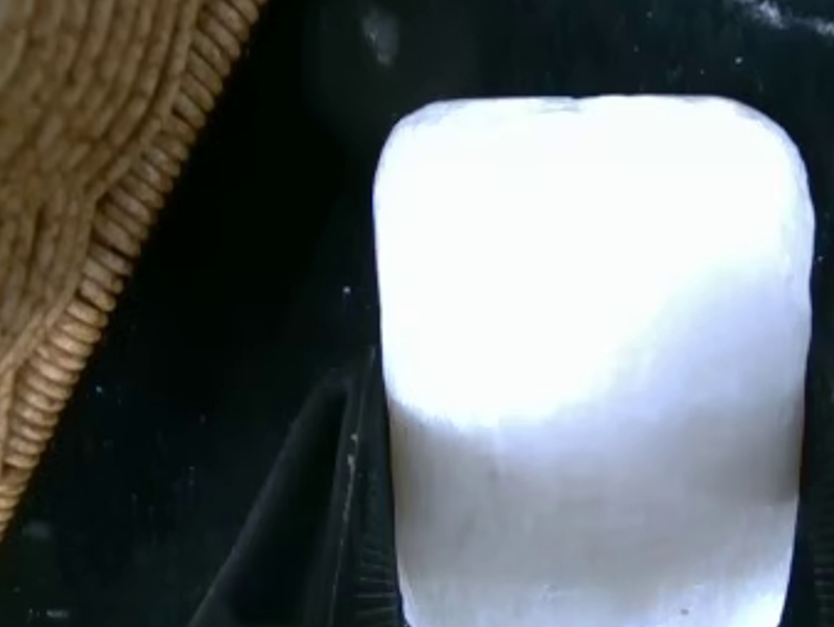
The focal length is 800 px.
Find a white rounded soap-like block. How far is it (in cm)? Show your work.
Pixel: (595, 220)
Edges: (386, 385), (803, 385)
Apparent size = 803 − 386 = 417 px
Actual size ≈ 5.4 cm
Depth = focal length × actual size / apparent size = 800 × 5.4 / 417 = 10.4 cm
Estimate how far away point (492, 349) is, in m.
0.10
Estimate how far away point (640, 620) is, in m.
0.11
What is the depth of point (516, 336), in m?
0.10
